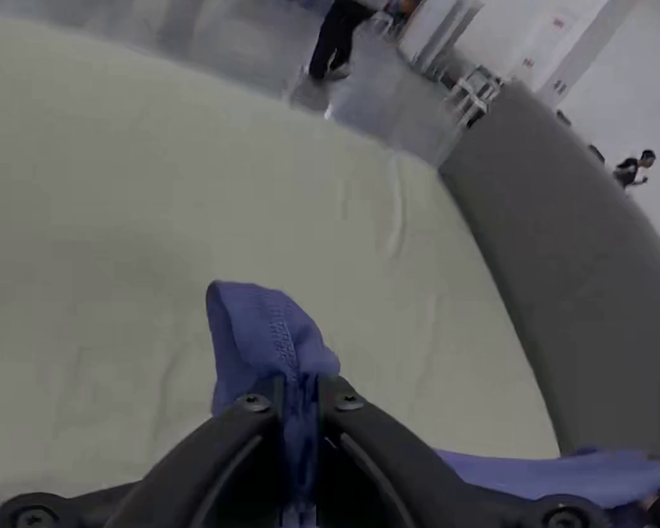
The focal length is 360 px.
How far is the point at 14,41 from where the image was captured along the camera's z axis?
1.930 ft

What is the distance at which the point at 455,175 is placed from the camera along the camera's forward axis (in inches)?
52.40

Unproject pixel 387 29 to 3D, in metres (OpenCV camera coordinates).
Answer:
(1.280, -4.725, 6.243)

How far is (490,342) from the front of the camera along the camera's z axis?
35.50 inches

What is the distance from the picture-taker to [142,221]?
0.564 meters

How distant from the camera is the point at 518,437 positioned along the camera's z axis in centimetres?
74.3

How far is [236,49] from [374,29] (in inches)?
200.25

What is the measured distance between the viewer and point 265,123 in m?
0.957

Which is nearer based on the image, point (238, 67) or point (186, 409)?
point (186, 409)

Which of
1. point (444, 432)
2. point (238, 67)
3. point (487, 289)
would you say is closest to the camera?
point (444, 432)

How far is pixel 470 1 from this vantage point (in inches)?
183.95

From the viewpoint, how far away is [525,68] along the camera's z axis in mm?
6046

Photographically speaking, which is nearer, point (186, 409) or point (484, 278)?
point (186, 409)

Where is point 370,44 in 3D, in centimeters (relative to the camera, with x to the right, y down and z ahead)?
(76.9, -368.8, 530.7)

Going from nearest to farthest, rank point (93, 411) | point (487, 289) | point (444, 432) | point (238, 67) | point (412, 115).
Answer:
point (93, 411) → point (444, 432) → point (487, 289) → point (238, 67) → point (412, 115)

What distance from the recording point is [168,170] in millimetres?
659

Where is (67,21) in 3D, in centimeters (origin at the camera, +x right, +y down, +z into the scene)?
(-169.9, -154.9, 153.0)

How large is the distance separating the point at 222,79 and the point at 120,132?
0.476 meters

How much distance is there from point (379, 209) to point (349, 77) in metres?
3.050

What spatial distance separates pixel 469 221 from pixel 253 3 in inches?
167.20

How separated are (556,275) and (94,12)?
3.064 metres

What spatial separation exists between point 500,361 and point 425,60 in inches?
242.79

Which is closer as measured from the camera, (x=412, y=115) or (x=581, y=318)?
(x=581, y=318)
